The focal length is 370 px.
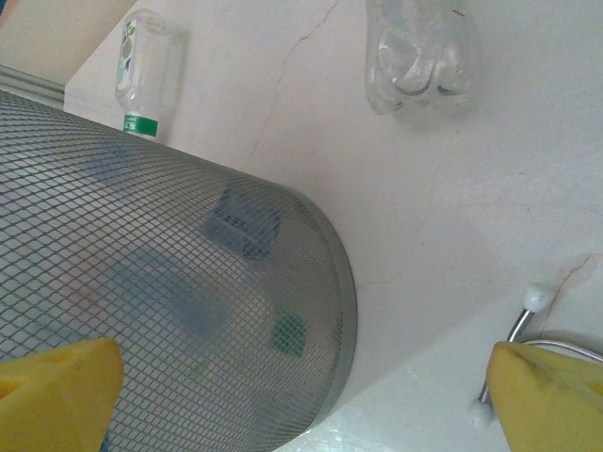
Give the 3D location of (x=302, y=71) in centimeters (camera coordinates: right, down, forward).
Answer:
(0.3, -12.8, 30.5)

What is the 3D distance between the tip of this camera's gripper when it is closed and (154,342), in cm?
8.2

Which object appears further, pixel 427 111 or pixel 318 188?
pixel 318 188

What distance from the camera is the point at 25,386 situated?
0.221 feet

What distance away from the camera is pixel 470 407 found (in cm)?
19.6

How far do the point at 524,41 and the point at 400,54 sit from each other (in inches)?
2.85

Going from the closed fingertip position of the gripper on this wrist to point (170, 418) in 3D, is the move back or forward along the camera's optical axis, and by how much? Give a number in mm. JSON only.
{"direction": "forward", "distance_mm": 59}

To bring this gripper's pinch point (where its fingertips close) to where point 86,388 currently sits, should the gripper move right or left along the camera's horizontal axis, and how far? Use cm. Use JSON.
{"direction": "left", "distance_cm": 4.8}

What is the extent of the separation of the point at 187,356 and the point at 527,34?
235mm

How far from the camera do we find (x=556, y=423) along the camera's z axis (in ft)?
0.232

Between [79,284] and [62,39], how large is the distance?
724mm

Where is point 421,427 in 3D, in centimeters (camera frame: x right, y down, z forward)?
(7.2, 11.8, 21.5)

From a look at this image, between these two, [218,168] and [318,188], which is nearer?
[218,168]

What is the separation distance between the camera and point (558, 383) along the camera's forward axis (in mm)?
70

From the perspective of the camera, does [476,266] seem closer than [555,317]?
No

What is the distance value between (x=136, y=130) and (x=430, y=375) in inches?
15.21

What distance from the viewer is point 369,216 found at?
251 mm

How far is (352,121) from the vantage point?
0.879 feet

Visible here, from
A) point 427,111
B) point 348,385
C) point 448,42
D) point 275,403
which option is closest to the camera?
point 448,42

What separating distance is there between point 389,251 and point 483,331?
0.233 ft

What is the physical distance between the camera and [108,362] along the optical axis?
0.089 m

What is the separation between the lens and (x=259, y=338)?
0.617 feet

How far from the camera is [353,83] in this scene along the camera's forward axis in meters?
0.270

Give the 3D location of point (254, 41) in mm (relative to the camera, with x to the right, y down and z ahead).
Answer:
(-43, -176, 352)

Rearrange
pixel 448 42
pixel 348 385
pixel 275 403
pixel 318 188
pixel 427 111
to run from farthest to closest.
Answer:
pixel 318 188
pixel 348 385
pixel 427 111
pixel 275 403
pixel 448 42

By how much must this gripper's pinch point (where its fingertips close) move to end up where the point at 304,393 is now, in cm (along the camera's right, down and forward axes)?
(0.2, 6.5, 12.3)

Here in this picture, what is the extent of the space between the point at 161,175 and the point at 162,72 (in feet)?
0.983
